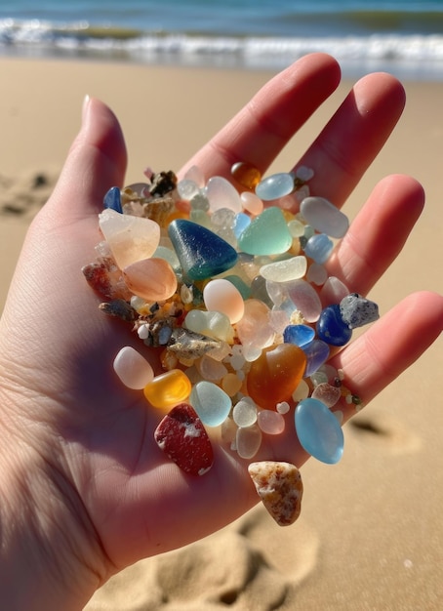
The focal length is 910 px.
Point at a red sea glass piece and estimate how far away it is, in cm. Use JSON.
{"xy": [185, 440], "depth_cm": 25.5}
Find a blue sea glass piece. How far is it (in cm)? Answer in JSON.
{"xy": [200, 250], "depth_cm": 28.7}
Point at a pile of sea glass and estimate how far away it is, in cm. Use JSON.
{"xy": [229, 306], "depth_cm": 27.9}
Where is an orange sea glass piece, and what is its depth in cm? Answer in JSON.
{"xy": [275, 374], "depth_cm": 26.9}
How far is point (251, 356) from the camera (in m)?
0.278
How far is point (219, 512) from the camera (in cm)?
25.3
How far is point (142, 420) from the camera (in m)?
0.265
